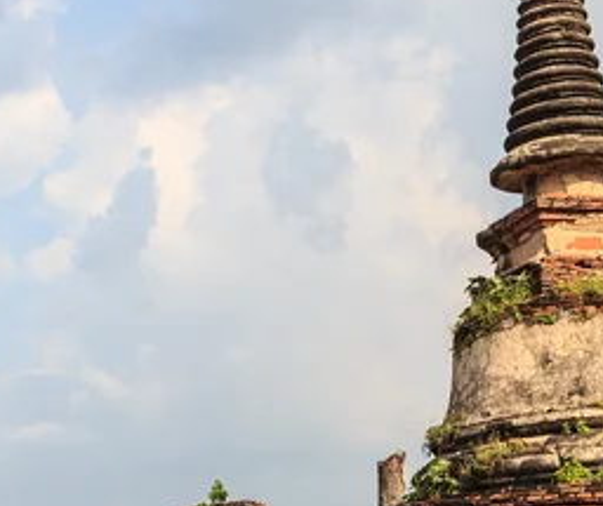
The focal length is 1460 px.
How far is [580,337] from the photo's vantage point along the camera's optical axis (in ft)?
41.2

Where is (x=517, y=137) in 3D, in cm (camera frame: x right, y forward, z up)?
(211, 1444, 112)

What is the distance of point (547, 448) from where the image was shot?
11986mm

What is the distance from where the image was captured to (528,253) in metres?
13.7

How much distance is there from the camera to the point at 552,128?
1420 centimetres

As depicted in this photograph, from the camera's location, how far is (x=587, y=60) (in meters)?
14.7

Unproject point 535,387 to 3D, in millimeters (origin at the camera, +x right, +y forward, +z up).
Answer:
(2021, 12533, -1156)

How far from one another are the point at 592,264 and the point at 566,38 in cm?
285

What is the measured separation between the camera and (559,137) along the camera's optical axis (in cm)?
1403

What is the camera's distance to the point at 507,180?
14355mm

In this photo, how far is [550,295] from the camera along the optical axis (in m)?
12.8

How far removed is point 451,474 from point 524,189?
3.30 meters

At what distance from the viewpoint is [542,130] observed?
46.7 ft

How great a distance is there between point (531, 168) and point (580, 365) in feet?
7.98

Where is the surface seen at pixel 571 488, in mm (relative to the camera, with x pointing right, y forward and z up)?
(2126, 11395, -1853)

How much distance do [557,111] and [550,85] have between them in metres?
0.31

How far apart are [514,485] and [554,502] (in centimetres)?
59

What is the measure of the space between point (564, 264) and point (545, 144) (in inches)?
58.0
